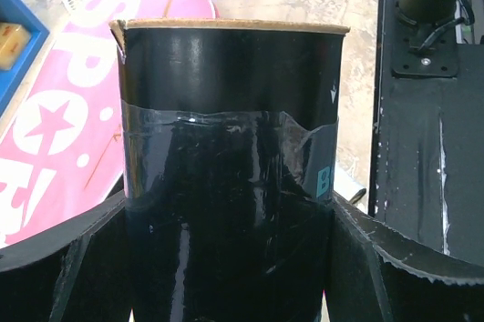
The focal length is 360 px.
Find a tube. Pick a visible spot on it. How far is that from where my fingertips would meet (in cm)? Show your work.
Where the fingertips would meet: pixel (232, 192), depth ≈ 14.8 cm
Tube: pixel (228, 122), depth ≈ 8.1 cm
Ahead = object depth - fingertip depth = 8.1 - 14.8 = -6.7 cm
Right of the fingertips ≈ 0.3 cm
Down from the fingertips ≈ -2.7 cm
Straight-line distance = √(ahead² + right² + down²) = √((-6.7)² + 0.3² + (-2.7)²) = 7.2 cm
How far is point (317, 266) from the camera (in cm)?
10.5
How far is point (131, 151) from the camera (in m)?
0.10
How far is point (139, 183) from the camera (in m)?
0.09
